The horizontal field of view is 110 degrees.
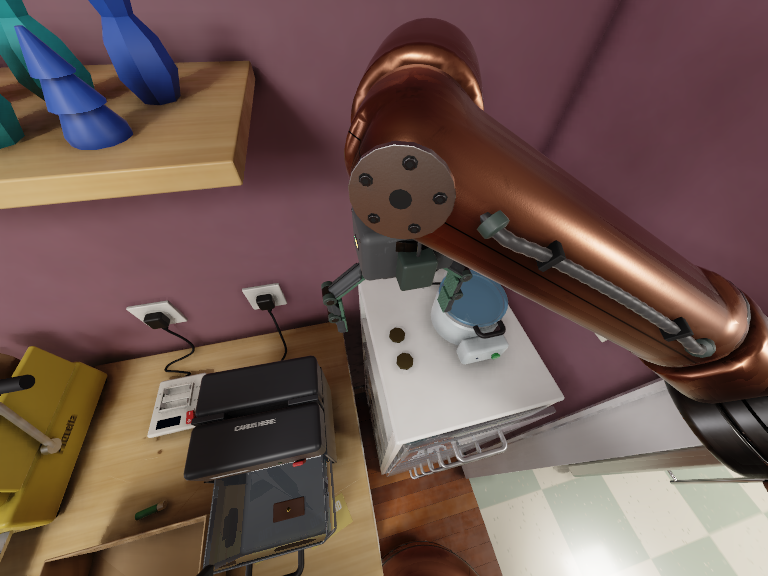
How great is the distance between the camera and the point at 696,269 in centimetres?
17.9

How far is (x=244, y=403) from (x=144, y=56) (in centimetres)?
44.6

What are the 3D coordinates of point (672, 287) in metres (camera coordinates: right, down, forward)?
(0.157, 0.000, 0.148)

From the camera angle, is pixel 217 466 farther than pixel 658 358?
Yes

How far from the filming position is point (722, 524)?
119.0 cm

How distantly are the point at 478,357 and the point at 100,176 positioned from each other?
55.6 cm

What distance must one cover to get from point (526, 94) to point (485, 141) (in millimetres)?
456

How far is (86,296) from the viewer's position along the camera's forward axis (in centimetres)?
55.3

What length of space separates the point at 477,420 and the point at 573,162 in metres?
0.492

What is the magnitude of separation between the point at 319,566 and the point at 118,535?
395 mm

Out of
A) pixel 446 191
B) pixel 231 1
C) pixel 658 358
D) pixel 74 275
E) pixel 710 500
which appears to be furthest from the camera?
pixel 710 500

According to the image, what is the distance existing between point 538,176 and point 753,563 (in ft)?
6.954

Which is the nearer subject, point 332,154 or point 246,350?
point 332,154

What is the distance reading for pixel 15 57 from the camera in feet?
0.658

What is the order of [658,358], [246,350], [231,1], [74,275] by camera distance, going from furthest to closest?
[246,350], [74,275], [231,1], [658,358]

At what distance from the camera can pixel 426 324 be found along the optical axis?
610 mm

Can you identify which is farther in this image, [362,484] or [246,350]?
[246,350]

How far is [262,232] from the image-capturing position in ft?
1.744

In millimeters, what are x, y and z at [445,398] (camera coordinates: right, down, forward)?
(117, 209, 515)

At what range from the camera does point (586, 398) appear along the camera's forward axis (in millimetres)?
539

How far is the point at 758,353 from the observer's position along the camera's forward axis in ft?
0.544

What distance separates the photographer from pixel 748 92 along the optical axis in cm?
27.9

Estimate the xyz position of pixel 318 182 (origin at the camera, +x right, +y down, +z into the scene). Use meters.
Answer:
(-0.115, -0.185, 0.477)
